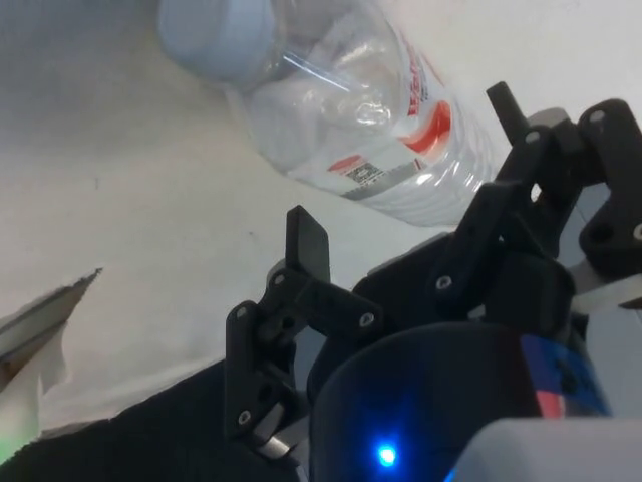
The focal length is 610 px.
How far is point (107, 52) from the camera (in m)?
0.209
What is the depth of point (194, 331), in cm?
61.6
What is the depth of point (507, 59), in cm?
32.9
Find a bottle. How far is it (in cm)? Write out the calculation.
Pixel: (342, 104)
Edge pixels: (263, 156), (398, 29)
Size in the image = sqrt((398 - 263)^2 + (156 - 29)^2) = 185 px
Real size ≈ 6.9 cm
Distance from the camera = focal length * real size / size in the image = 610 * 6.9 / 185 = 22.8 cm
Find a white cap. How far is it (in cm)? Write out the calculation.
Pixel: (222, 39)
Edge pixels: (163, 42), (273, 42)
Size in the image = 273 - 163 = 110 px
Real size ≈ 3.2 cm
Distance from the camera = focal length * real size / size in the image = 610 * 3.2 / 110 = 17.7 cm
